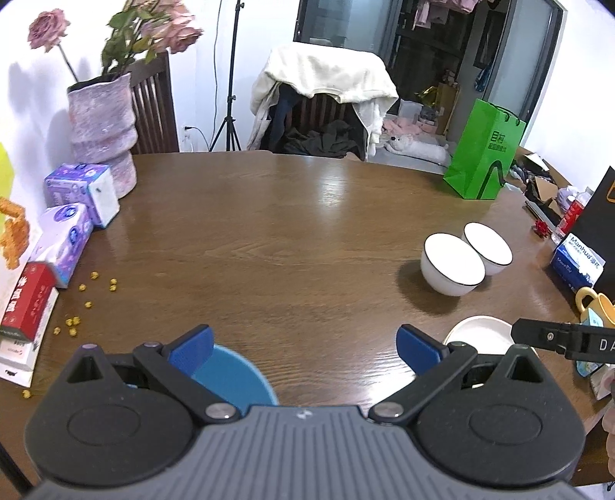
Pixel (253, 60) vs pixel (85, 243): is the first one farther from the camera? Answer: yes
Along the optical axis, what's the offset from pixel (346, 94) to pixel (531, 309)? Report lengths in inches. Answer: -29.9
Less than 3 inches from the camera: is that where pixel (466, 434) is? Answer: yes
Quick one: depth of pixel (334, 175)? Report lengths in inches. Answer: 25.6
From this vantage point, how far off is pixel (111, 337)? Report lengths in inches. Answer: 11.6
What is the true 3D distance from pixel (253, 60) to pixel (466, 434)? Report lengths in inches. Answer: 71.7
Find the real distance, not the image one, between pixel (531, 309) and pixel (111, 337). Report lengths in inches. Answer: 28.3
